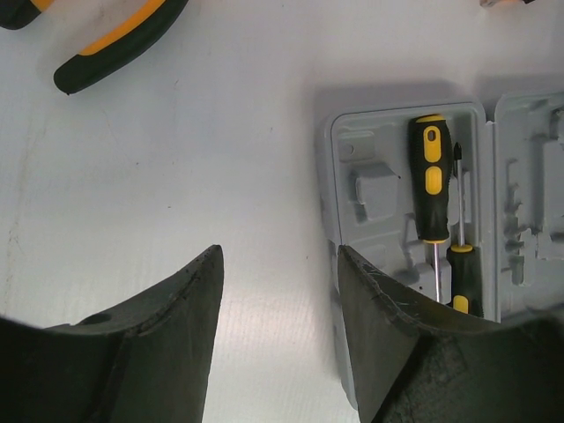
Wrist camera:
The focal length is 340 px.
Q: Would the test x < width / 2 evaluate to true for the tool case at x=514, y=149?
A: no
Q: Discarding the one that sits higher in the picture, which of the pliers at x=129, y=40 or the screwdriver at x=429, y=136 is kept?
A: the screwdriver
Q: For the part of the tool case at x=514, y=149 to be kept by the crop, which half of the frame should be trimmed off, right or left?
A: left
Q: On the horizontal interval spanning the centers of the pliers at x=129, y=40 and the screwdriver at x=429, y=136, which end, left or right, is the pliers at x=129, y=40 at?
A: left
Q: From the camera's view, is the claim 'the pliers at x=129, y=40 is not left of the screwdriver at x=429, y=136' mistaken?
A: yes
